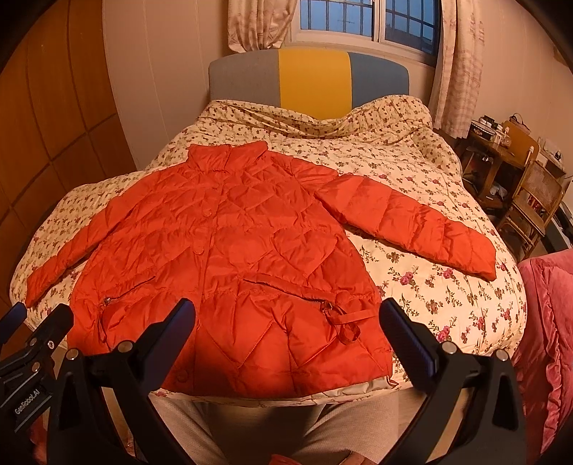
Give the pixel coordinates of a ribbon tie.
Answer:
[344,318]

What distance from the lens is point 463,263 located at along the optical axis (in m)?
0.332

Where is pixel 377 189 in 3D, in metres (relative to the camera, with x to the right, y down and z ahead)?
(0.212, -0.101, 0.481)

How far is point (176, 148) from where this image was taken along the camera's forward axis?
79.6 centimetres

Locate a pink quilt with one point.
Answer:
(549, 340)

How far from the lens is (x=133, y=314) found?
25.2cm

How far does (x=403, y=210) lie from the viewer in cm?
44.1

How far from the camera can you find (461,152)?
4.325 ft

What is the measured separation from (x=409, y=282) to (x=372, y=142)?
3.167 feet

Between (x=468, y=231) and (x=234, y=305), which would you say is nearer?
(x=234, y=305)

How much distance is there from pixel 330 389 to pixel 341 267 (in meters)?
0.188

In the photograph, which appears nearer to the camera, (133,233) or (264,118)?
(133,233)

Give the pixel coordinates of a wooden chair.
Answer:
(531,199)

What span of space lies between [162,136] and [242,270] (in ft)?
5.614

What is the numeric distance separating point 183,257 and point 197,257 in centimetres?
2.4

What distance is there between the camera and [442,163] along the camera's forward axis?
0.819 meters

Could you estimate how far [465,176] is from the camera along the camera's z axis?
4.413 ft

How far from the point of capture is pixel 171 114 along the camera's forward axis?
1.354m

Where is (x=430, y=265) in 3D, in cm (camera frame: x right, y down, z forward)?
(27.8, 6.1, 35.8)

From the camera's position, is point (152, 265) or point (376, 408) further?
point (152, 265)
